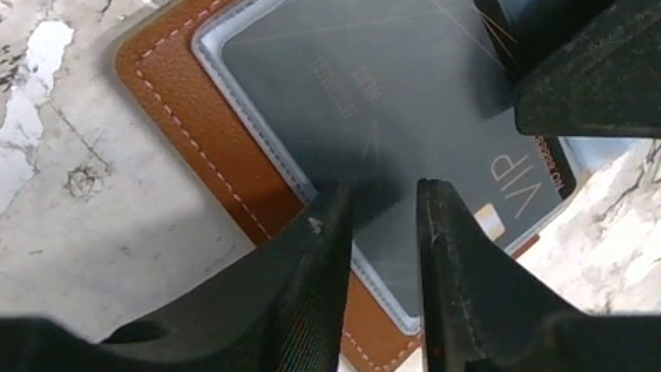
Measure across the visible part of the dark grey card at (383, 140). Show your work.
Actual size: about 5.0 cm
Edges: (315, 185), (500, 65)
Size in the image = sqrt((500 - 315)^2 + (185 - 65)^2) = 221 px
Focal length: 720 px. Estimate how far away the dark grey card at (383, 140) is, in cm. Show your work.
Distance = focal length * actual size / size in the image = 720 * 5.0 / 221 = 16.3 cm
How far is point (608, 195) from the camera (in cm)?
21.3
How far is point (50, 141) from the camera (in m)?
0.124
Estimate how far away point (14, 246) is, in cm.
12.6
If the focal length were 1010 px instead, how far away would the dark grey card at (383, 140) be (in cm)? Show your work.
Distance = focal length * actual size / size in the image = 1010 * 5.0 / 221 = 22.9 cm
